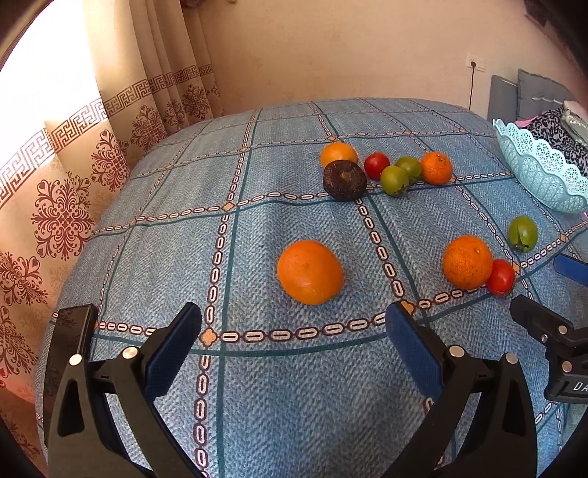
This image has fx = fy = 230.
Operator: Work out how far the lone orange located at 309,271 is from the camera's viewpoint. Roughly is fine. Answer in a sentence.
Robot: The z-distance from the camera to the lone orange located at 309,271 is 127mm.
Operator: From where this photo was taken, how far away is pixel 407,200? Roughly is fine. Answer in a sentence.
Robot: From where the picture was taken, pixel 407,200 is about 195mm away.
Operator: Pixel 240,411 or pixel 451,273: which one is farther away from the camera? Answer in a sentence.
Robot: Of the pair pixel 240,411 and pixel 451,273, the one farther out is pixel 451,273.
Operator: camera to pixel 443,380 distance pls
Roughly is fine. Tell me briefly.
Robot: The z-distance from the camera to pixel 443,380 is 52mm.
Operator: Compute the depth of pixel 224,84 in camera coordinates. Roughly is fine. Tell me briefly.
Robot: The picture puts pixel 224,84 at a depth of 924mm.
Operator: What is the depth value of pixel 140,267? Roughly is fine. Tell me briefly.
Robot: Pixel 140,267 has a depth from the camera of 174mm.
